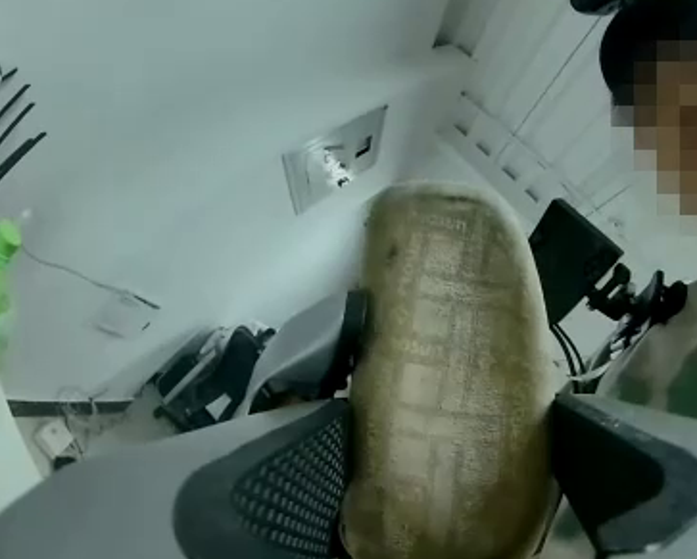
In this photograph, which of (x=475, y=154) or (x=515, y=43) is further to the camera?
(x=475, y=154)

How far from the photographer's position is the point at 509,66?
124.1 cm

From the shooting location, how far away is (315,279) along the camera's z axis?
328.6 cm

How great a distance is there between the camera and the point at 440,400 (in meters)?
0.07

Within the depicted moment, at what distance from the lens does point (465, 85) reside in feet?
5.19

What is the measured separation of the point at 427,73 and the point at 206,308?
5.748 feet

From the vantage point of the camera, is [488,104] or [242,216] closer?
[242,216]

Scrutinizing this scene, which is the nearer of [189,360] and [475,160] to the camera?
[475,160]

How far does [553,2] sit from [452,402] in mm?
1789

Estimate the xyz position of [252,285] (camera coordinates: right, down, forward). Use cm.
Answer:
(-59.2, 3.8, 186.5)

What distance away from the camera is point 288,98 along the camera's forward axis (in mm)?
1143

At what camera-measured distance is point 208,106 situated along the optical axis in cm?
95.9

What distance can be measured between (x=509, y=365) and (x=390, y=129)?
1680mm

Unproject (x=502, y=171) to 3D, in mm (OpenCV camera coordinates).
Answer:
(1070, -792, 1796)

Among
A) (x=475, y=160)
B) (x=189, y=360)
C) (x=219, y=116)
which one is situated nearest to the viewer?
(x=219, y=116)

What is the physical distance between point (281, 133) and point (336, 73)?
1.316 ft

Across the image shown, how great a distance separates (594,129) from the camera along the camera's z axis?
1060 millimetres

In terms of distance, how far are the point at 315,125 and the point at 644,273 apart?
218.1 cm

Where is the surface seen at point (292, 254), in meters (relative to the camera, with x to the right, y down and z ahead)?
(-0.355, -0.156, 1.919)

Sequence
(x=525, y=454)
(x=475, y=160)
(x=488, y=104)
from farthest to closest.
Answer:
(x=475, y=160)
(x=488, y=104)
(x=525, y=454)

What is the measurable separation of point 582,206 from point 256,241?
6.460ft

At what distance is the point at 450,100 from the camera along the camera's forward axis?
5.357 ft

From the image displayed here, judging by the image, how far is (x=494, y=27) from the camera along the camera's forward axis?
1151 mm
